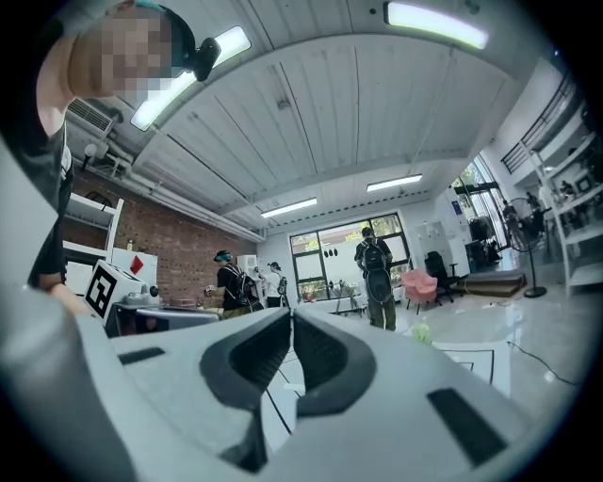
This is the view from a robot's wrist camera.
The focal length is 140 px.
Prompt: Report the depth value at the point at column 348, row 294. In metres, please.
Response: Looks like 3.40 m.

Prompt: Length of the straight line joining the point at column 385, row 194 and the point at column 420, row 281, in metres?
Response: Somewhere around 2.33 m.

Prompt: Please tell me the depth of the point at column 333, row 190 as seen from the camera. In metres, please.
Response: The camera is 3.02 m from the point at column 333, row 190.

